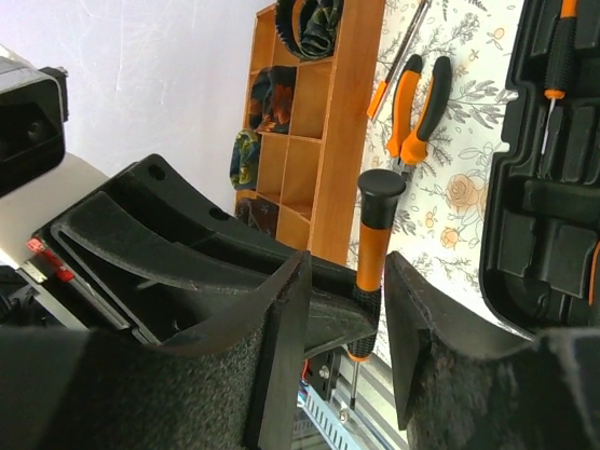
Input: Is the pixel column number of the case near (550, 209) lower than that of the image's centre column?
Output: no
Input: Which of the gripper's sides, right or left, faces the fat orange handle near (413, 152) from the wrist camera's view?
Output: right
